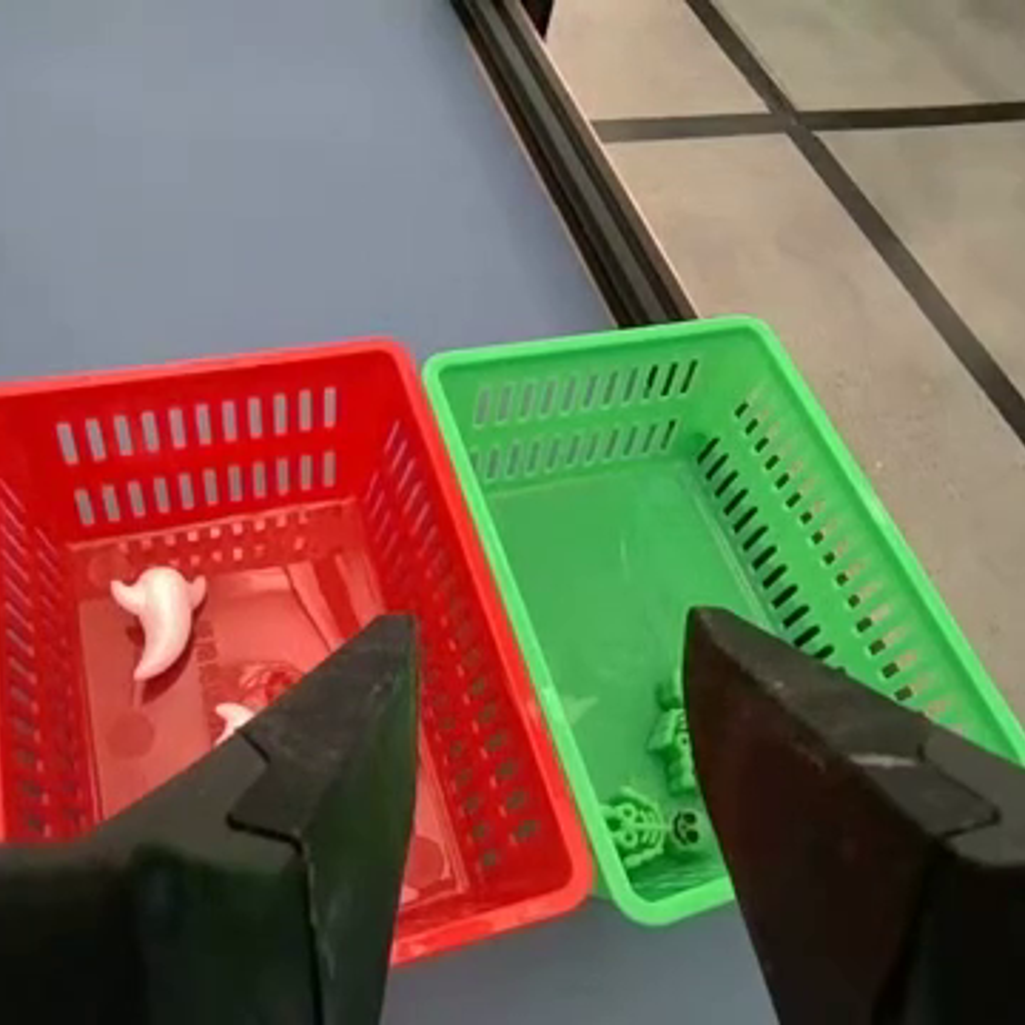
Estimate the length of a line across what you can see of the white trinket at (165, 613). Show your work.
Actual size ~ 2.6 cm
Edge pixels: (153, 567), (178, 661)
Apparent size = sqrt((178 - 153)**2 + (661 - 567)**2) = 97 px
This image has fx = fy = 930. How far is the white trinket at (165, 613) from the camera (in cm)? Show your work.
Distance = focal length * actual size / apparent size = 930 * 2.6 / 97 = 24.9 cm
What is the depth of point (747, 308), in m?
1.637
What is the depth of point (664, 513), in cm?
30.7
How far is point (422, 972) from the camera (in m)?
0.222
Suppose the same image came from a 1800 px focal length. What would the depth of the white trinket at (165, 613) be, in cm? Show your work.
Distance = focal length * actual size / apparent size = 1800 * 2.6 / 97 = 48.2 cm
